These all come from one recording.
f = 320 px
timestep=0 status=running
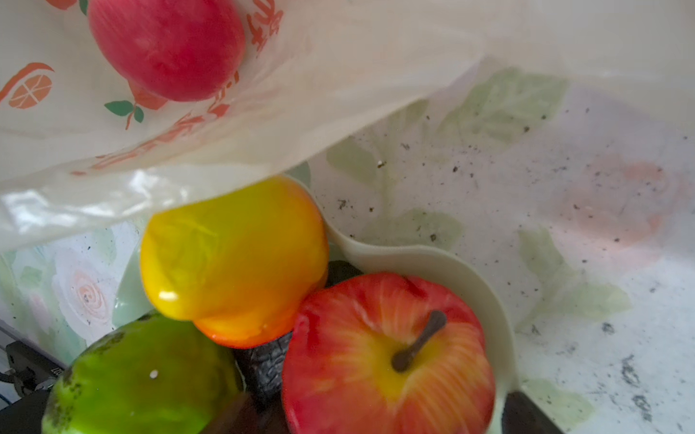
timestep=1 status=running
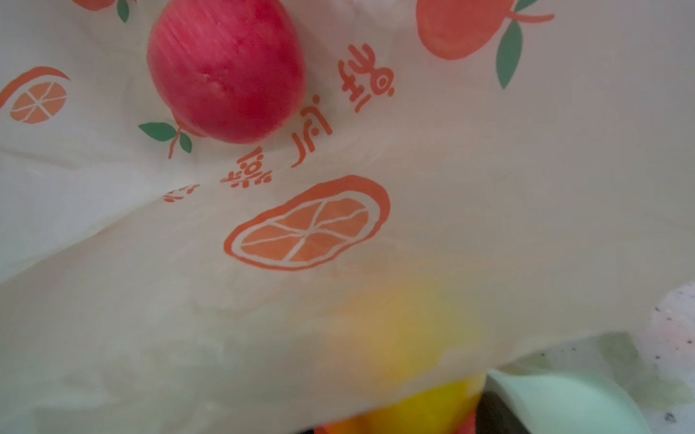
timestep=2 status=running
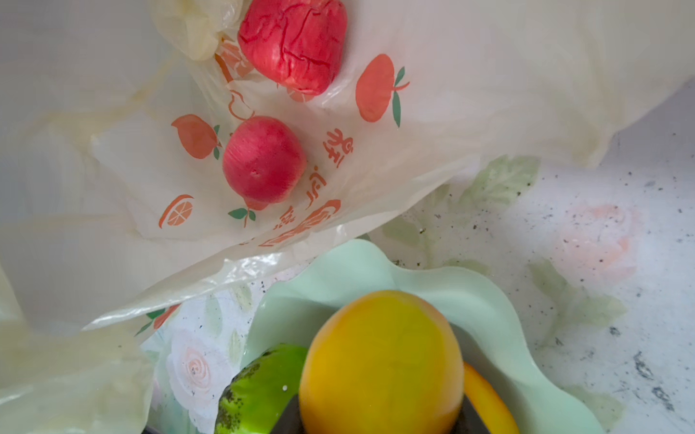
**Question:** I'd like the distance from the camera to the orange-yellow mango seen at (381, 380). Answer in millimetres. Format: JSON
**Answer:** {"answer_mm": 71}

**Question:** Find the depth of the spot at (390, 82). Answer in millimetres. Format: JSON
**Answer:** {"answer_mm": 232}

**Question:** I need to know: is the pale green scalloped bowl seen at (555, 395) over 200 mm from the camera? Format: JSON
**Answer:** {"answer": false}

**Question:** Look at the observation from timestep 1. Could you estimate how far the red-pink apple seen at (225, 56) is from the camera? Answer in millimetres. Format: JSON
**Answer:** {"answer_mm": 123}

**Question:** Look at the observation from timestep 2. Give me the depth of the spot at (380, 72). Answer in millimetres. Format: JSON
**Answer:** {"answer_mm": 236}

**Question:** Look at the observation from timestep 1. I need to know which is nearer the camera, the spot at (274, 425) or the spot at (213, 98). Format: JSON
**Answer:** {"answer": "spot at (274, 425)"}

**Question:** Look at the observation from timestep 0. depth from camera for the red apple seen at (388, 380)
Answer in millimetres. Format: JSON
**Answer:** {"answer_mm": 81}

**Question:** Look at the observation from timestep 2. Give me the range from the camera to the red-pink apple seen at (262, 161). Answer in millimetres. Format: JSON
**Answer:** {"answer_mm": 237}

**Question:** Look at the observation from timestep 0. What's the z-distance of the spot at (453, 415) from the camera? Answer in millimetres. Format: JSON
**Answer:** {"answer_mm": 77}

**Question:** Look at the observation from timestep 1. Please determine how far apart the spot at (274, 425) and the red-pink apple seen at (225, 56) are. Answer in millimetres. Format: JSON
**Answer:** {"answer_mm": 113}

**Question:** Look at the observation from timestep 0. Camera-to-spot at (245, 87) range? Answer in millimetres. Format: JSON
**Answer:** {"answer_mm": 189}

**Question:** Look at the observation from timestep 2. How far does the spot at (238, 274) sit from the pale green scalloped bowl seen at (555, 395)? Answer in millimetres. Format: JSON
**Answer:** {"answer_mm": 149}

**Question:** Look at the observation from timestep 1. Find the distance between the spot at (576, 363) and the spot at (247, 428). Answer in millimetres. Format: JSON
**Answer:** {"answer_mm": 160}

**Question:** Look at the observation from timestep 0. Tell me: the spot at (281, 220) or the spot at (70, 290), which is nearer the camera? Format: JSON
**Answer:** {"answer": "spot at (281, 220)"}

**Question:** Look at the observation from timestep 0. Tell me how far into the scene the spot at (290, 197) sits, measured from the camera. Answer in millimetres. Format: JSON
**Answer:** {"answer_mm": 97}

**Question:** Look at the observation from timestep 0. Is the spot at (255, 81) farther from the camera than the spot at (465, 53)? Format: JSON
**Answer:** {"answer": true}

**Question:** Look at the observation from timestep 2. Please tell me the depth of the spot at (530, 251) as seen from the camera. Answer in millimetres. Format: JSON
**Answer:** {"answer_mm": 191}

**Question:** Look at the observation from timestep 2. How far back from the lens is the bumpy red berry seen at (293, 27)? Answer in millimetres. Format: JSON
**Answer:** {"answer_mm": 207}

